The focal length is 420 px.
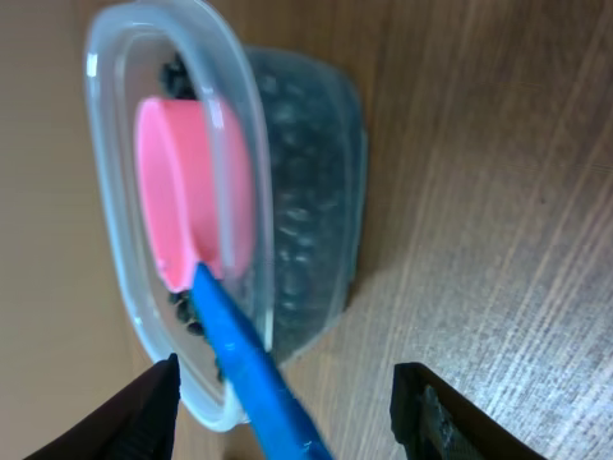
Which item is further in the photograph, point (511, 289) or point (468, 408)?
point (511, 289)

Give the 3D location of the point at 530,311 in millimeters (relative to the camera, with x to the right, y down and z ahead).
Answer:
(71, 26, 133)

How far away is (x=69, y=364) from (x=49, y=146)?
28.7 cm

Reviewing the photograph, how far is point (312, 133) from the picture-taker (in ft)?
0.456

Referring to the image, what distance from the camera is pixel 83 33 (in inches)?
15.91

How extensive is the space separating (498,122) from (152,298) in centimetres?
18.2

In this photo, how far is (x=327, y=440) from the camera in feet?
0.798

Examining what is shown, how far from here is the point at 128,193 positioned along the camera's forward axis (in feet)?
0.657

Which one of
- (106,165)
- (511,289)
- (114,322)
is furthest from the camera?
(114,322)

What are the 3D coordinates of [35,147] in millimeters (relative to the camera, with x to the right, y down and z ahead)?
(-283, -86, 419)

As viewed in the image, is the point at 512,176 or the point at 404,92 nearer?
the point at 512,176

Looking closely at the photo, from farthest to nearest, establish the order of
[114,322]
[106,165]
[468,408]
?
[114,322]
[106,165]
[468,408]

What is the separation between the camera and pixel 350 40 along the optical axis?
161mm

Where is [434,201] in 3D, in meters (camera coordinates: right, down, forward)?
(0.046, -0.010, 0.150)

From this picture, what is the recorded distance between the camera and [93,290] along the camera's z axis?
0.516 m

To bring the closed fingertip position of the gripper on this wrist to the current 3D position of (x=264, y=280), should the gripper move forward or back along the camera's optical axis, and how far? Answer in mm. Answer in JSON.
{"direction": "forward", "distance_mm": 28}

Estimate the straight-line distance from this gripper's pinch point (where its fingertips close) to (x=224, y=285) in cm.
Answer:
3.7

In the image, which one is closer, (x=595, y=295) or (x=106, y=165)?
(x=595, y=295)

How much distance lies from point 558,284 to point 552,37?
0.069 m

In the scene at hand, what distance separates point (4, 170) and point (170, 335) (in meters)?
0.328

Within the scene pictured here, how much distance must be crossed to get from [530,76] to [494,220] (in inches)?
1.73

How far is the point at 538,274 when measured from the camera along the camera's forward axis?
0.129 meters

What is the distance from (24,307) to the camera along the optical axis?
467 millimetres

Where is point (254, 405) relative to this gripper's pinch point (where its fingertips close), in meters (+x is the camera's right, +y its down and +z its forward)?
(-0.009, 0.006, 0.001)

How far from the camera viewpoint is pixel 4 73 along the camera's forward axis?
380 mm

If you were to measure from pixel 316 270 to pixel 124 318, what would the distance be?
1.596ft

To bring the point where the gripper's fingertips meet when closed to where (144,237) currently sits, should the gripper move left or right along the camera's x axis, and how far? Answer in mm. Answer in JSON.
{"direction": "left", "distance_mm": 80}
